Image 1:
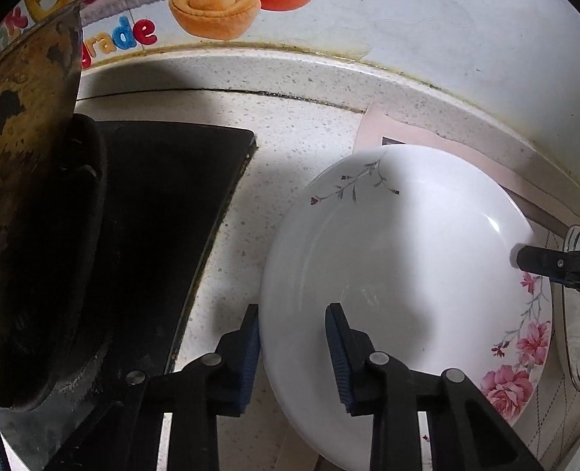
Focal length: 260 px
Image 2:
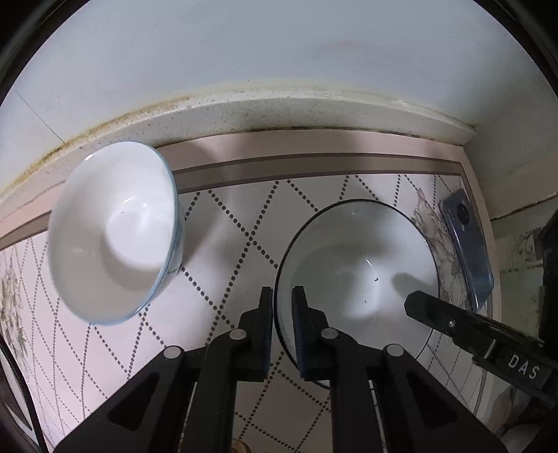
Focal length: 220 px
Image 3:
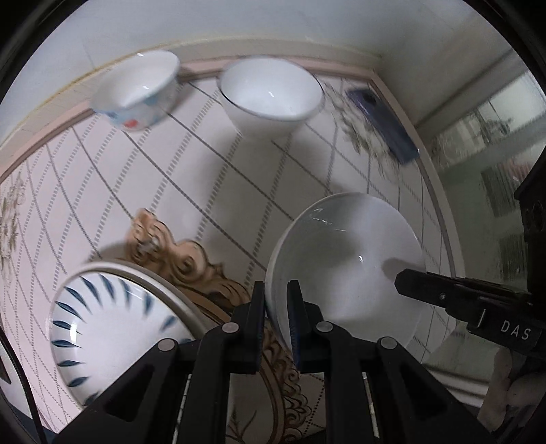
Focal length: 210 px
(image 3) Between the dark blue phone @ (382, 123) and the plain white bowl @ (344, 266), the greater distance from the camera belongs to the dark blue phone.
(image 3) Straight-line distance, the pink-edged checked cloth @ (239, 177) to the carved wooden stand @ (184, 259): 10 centimetres.
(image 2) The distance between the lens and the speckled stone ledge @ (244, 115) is 18 centimetres.
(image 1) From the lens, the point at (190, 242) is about 17 centimetres away.
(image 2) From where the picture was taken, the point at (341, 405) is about 4 centimetres away.
